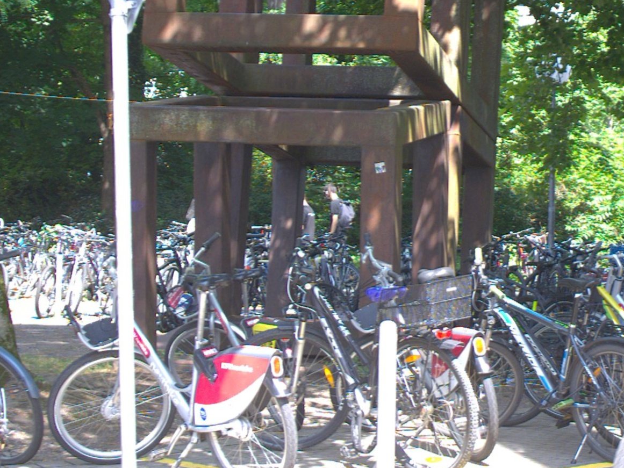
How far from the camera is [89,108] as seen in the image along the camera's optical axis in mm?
42267

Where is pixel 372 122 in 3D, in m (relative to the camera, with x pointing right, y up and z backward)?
(0.45, 0.82, -13.58)

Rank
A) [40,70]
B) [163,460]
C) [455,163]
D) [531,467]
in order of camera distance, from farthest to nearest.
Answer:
[40,70]
[455,163]
[531,467]
[163,460]

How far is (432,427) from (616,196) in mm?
28436

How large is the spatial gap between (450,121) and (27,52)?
26.4m

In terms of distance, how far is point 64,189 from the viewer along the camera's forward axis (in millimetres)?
44178

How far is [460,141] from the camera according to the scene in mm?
15454

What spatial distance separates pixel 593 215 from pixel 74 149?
13.7 m

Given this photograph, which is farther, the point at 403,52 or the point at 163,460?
the point at 403,52

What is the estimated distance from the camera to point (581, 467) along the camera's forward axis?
9773mm

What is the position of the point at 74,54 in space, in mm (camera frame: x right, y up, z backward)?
(-5311, 4011, -41519)

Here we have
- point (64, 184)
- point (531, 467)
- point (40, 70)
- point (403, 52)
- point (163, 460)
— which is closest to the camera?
point (163, 460)

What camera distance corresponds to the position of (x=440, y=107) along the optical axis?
1494 centimetres

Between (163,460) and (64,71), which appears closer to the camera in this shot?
(163,460)

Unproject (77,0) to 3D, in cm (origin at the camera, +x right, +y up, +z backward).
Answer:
(-523, 517, -4121)

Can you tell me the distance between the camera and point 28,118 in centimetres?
4274

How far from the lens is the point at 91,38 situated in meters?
44.1

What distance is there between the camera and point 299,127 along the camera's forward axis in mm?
13771

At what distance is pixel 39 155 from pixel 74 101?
1.92m

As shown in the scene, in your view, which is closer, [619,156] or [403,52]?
[403,52]

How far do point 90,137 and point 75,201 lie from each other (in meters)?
3.06

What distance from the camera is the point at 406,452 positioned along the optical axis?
9194 mm

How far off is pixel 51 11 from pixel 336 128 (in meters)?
24.9
